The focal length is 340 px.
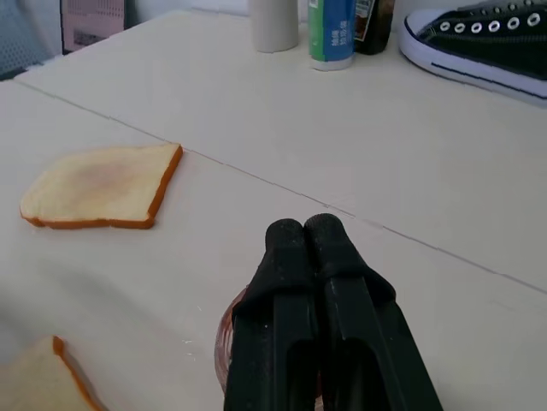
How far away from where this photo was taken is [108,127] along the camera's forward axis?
40.9 centimetres

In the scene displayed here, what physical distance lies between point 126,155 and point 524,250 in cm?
34.8

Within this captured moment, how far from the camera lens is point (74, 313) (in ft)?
0.75

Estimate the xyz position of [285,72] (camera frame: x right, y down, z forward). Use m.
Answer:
(0.021, -0.184, 0.465)

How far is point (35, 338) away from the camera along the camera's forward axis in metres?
0.22

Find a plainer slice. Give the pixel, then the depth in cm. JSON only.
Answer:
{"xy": [102, 184], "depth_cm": 31.0}

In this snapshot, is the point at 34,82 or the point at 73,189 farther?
the point at 34,82

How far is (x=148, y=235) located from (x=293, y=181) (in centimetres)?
13.1

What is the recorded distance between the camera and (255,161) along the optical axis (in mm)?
328

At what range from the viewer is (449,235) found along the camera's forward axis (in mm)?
244

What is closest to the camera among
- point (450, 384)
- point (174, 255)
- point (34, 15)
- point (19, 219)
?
point (450, 384)

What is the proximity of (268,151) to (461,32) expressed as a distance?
11.00 inches

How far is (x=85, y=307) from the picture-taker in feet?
0.76

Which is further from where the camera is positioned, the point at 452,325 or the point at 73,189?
the point at 73,189

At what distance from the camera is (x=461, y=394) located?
0.568 ft

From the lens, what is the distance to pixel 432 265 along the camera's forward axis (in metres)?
0.23

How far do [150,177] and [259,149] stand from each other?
10.8cm

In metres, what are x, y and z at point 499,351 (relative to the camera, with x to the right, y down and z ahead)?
(0.127, 0.081, 0.185)
